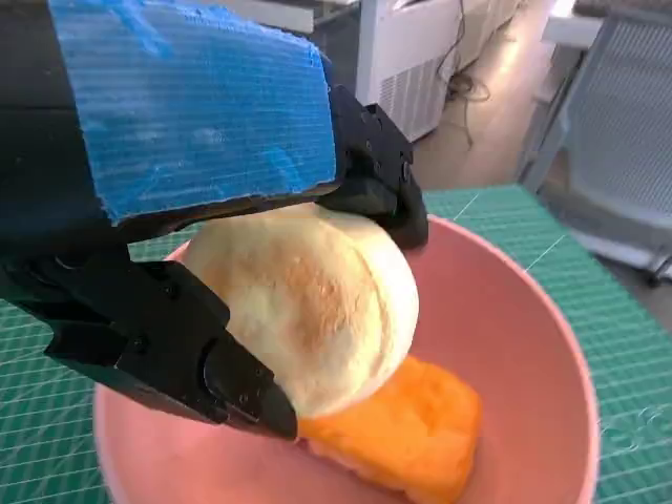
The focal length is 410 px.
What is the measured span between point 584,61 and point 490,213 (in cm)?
59.2

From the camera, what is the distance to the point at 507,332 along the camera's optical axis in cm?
22.3

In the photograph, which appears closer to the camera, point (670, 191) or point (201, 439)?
point (201, 439)

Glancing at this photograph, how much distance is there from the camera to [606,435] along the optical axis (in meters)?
0.246

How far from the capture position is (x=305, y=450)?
0.714ft

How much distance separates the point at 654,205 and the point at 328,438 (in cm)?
98.9

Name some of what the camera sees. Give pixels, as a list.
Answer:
- round pale bread bun (310, 316)

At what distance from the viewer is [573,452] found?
0.159 metres

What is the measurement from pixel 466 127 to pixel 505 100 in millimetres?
488

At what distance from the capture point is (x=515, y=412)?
19.9 centimetres

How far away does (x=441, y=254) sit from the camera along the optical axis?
25.5 centimetres

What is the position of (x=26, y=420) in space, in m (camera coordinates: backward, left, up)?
(-0.230, 0.174, -0.094)

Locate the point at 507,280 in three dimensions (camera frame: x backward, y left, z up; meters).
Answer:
(-0.228, -0.096, -0.015)

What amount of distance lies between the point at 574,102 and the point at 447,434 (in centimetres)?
86.9

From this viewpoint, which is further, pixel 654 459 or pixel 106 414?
pixel 654 459

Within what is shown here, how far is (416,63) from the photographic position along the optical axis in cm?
154.3

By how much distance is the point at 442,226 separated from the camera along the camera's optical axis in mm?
252

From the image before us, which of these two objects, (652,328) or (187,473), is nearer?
(187,473)
